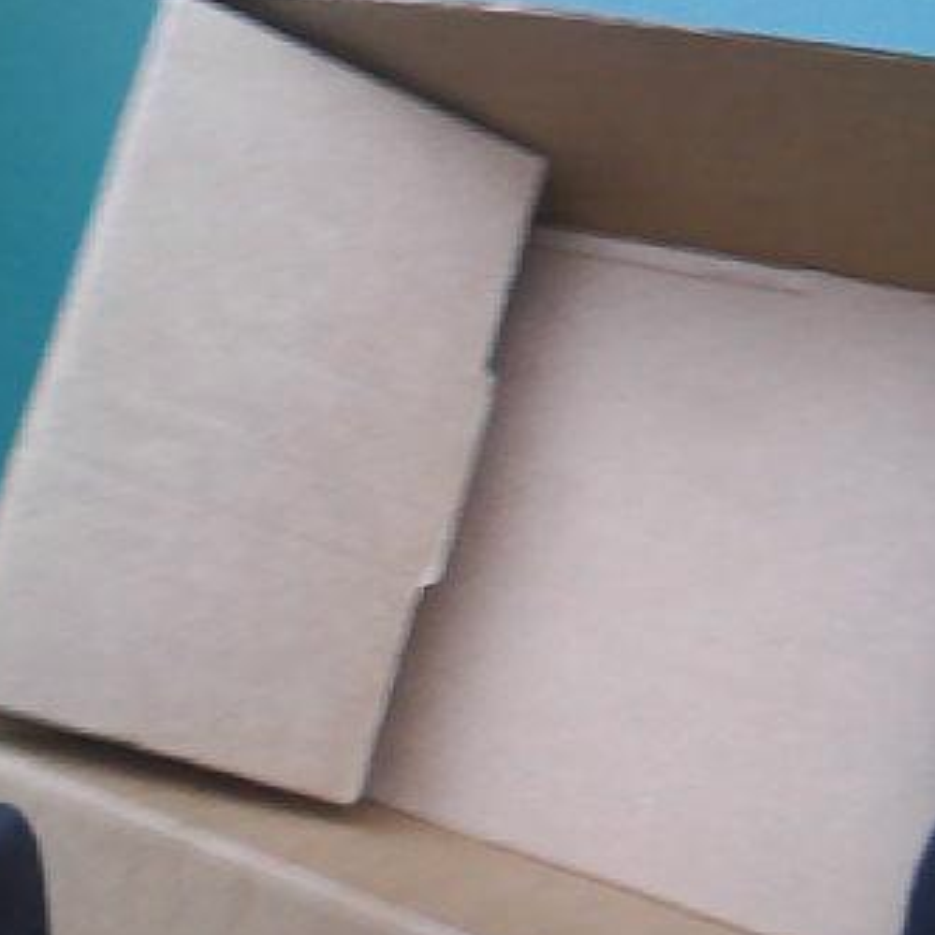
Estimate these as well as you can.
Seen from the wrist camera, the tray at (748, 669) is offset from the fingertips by 7.5 centimetres right.
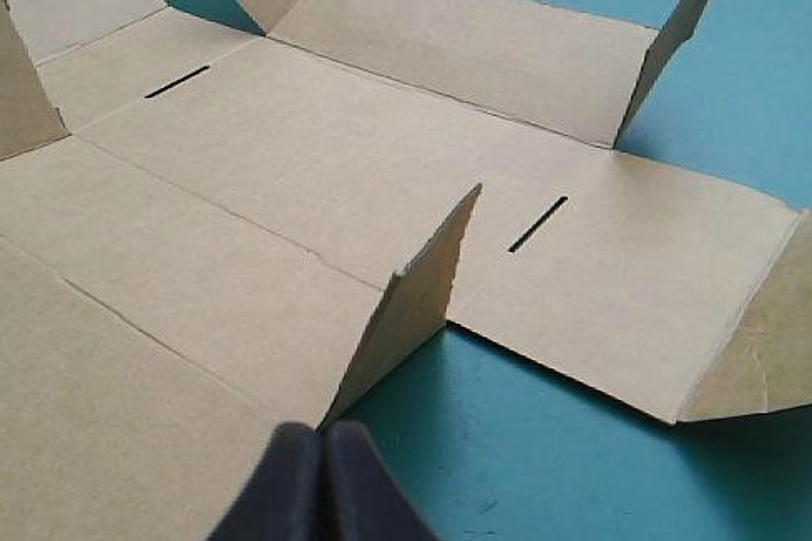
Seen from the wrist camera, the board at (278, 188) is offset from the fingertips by 2.1 centimetres left.
